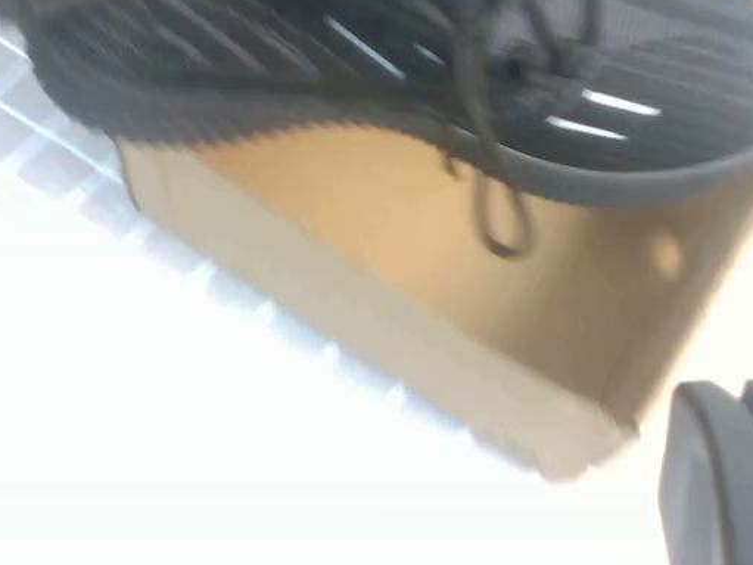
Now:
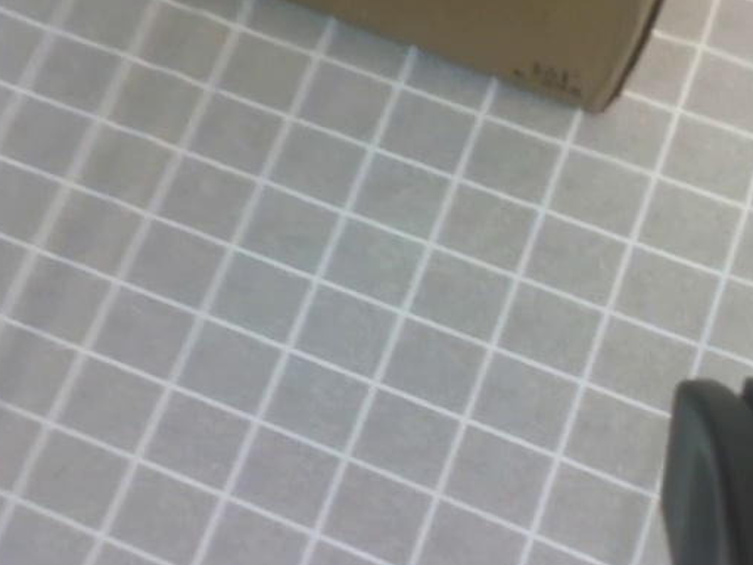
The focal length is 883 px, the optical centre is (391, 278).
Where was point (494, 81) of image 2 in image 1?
[466, 428]
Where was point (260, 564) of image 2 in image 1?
out of view
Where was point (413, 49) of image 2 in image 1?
[401, 383]
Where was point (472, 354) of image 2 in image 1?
out of view
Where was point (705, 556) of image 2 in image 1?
on the gripper
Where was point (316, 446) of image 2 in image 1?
out of view
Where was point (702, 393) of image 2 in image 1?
on the gripper
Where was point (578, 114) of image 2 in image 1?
[537, 477]
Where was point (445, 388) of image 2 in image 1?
out of view
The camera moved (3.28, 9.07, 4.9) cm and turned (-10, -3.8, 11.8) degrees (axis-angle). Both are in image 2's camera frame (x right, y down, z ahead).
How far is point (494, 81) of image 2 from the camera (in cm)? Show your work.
Same point in image 1: (466, 428)
Lens distortion: small
Corrected for the turn = (466, 428) rotated by (10, 3.8, -11.8) degrees = (537, 250)
Shift in y = 250 - 81 = 169 px
Pixels from centre = 250 - 278 = -28 px
Depth = (focal length * move down - pixels from centre * move ahead) / shift = (883 * 9.07 - (-28) * 4.9) / 169 = (8008.81 - (-137.2)) / 169 = 8146.01 / 169 = 48.2 cm
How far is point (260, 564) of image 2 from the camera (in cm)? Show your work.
Same point in image 1: out of view, so can't triangulate
Estimated depth: about 42.7 cm
